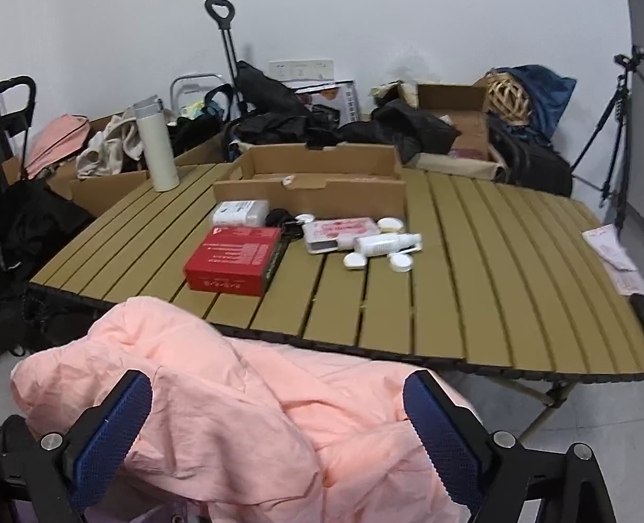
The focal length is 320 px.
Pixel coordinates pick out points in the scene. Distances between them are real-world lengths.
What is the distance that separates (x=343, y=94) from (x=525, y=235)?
2.746 feet

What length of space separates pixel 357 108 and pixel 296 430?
1.171 metres

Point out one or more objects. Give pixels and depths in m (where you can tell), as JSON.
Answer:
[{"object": "white flask", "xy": [157, 145], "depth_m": 0.615}, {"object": "crumpled pink jacket", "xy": [263, 429], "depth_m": 0.159}, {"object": "slatted table", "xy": [494, 292], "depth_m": 0.383}, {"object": "open cardboard tray", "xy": [320, 176]}, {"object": "red box", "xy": [234, 260], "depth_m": 0.387}]

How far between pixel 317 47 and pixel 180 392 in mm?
1266

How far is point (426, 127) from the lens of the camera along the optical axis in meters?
0.687

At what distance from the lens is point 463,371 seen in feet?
0.984

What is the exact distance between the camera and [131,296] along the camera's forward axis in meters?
0.388

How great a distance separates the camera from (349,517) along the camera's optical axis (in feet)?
0.517

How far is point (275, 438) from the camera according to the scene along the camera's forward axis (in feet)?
0.514

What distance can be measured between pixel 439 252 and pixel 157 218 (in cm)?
50.9

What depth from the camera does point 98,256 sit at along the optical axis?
0.475 m

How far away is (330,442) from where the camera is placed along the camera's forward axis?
201 mm

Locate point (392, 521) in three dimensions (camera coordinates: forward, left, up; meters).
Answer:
(0.167, -0.056, -0.176)

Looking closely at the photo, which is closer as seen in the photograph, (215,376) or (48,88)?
(215,376)

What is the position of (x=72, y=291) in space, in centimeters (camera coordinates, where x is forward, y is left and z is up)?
(39.8, 38.9, -4.2)

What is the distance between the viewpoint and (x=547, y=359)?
292 mm

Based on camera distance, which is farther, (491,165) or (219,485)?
(491,165)
